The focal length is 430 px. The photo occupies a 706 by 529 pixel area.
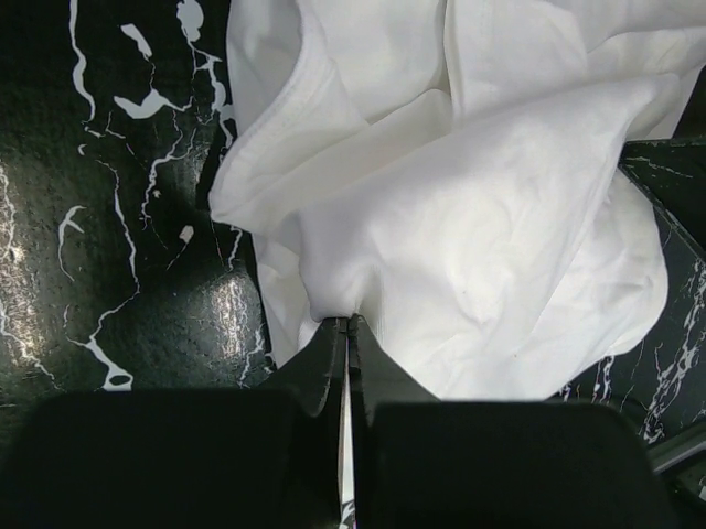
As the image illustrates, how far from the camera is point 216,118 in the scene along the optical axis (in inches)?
6.34

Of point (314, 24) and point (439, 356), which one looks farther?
point (439, 356)

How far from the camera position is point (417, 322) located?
0.162 meters

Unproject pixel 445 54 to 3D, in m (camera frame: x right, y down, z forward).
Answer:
(0.038, -0.090, 0.179)

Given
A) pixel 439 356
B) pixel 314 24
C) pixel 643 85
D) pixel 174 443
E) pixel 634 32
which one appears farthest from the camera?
pixel 634 32

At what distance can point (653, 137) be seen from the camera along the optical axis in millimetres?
233

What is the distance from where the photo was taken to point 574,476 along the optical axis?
3.1cm

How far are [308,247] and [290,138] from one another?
0.136 ft

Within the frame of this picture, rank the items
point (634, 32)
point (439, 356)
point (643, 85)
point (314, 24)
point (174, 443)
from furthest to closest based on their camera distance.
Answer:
point (634, 32)
point (643, 85)
point (439, 356)
point (314, 24)
point (174, 443)

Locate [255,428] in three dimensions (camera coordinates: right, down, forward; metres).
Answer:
(-0.008, 0.012, 0.033)

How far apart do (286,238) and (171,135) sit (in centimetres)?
5.7

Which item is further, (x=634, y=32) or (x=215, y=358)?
(x=634, y=32)

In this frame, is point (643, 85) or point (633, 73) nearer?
point (643, 85)

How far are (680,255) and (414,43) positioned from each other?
31.5cm

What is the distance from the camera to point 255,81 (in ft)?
0.478

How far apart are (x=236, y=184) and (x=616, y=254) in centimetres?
19.9

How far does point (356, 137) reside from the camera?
16.4 cm

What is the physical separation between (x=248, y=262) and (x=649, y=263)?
0.218 metres

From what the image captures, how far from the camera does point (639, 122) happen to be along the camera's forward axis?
0.716 ft

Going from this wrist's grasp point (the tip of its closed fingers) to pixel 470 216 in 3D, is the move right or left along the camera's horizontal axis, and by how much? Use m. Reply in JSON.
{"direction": "right", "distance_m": 0.044}

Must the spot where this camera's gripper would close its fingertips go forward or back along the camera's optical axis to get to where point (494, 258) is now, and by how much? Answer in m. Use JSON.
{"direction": "forward", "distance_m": 0.024}

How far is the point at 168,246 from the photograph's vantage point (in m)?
0.167

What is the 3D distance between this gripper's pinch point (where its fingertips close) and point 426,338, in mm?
37

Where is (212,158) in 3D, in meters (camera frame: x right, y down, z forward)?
(-0.055, -0.042, 0.165)

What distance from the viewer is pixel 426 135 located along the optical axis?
177 mm

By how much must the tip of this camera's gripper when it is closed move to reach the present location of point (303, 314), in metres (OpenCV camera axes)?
(-0.017, -0.002, 0.009)
